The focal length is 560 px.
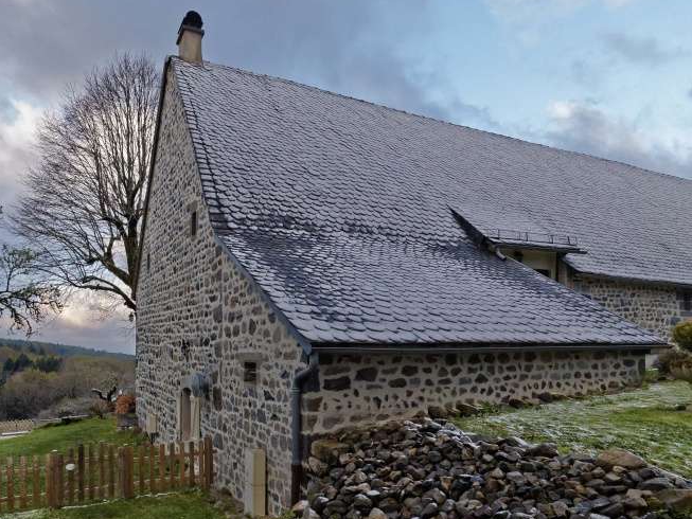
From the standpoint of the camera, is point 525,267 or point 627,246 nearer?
point 525,267

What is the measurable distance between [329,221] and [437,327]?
3636 millimetres

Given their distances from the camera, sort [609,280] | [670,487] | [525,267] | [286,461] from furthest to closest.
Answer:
[609,280] → [525,267] → [286,461] → [670,487]

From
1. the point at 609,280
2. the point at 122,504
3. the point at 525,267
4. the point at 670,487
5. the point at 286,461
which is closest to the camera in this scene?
the point at 670,487

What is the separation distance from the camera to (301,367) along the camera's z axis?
686cm

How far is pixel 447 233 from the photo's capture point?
12161mm

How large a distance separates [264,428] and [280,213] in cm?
412

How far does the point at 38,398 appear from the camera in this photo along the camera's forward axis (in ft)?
103

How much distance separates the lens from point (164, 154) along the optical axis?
1408 cm

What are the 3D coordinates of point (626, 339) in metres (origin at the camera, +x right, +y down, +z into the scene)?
(4.97, 1.42, 9.86)

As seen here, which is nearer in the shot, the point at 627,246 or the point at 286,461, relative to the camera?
the point at 286,461

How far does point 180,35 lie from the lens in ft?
49.2

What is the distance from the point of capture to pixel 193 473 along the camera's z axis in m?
9.28

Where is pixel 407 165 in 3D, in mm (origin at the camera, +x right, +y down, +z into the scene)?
(1571, -2374, 14492)

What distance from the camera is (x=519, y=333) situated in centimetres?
862

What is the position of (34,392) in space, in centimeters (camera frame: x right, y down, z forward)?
(-1755, 752, 3175)

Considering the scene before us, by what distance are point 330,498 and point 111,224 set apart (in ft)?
58.7

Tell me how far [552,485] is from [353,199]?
771 centimetres

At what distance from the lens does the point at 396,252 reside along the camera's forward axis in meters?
10.5

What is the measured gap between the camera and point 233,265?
8.79m

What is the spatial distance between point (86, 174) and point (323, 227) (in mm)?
14350

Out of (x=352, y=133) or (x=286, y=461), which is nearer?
(x=286, y=461)

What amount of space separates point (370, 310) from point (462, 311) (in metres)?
1.72
